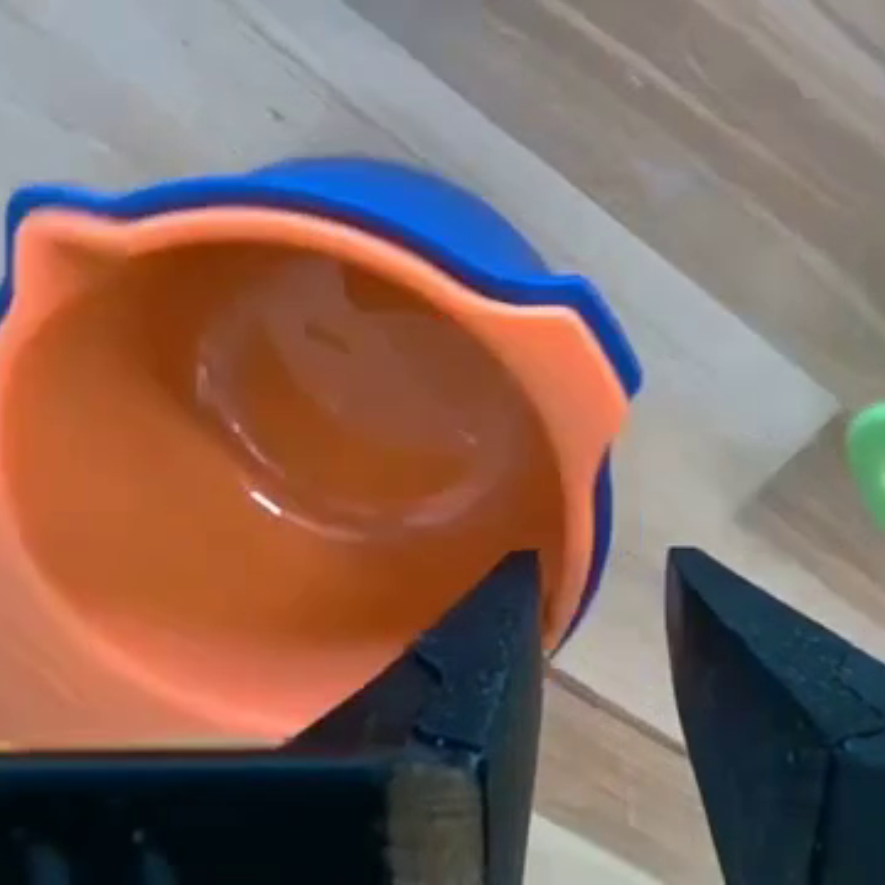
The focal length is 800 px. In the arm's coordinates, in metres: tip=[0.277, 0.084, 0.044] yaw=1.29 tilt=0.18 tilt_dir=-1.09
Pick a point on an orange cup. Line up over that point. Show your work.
Orange cup: at (264, 480)
Going straight down, the gripper lands at: (624, 411)
Offset right in the image ≈ -0.063 m
Offset up in the image ≈ -0.005 m
Image right, in the arm's axes = (cos(yaw), sin(yaw)) = (cos(1.29), sin(1.29)) = (0.277, 0.961)
Image up, in the arm's axes = (-sin(yaw), cos(yaw)) = (-0.961, 0.277)
Move = offset right × image right + offset up × image up = -0.063 × (0.277, 0.961) + (-0.005) × (-0.961, 0.277) = (-0.013, -0.062) m
Goal = tip + move = (0.277, 0.084) + (-0.013, -0.062) = (0.264, 0.022) m
Distance to move = √((-0.013)² + (-0.062)²) = 0.063 m
Lined up to begin with (within 0.02 m)? 0.063 ≥ 0.02, so no
